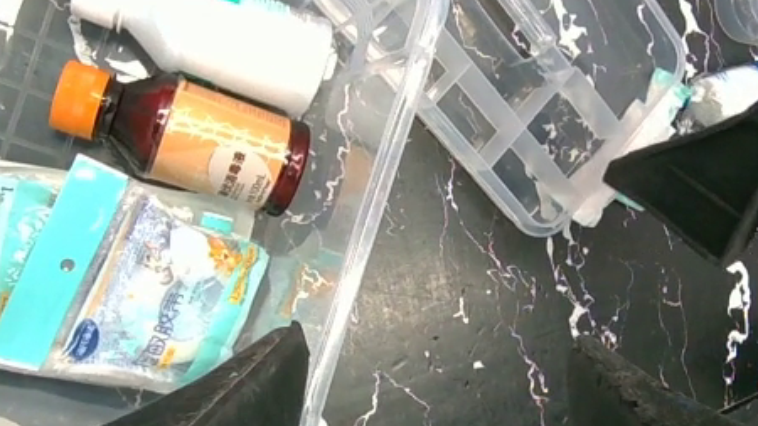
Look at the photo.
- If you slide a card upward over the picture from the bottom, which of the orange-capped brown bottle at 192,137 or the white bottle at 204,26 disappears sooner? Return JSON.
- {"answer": "the orange-capped brown bottle"}
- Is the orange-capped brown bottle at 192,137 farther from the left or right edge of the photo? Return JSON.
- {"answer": "right"}
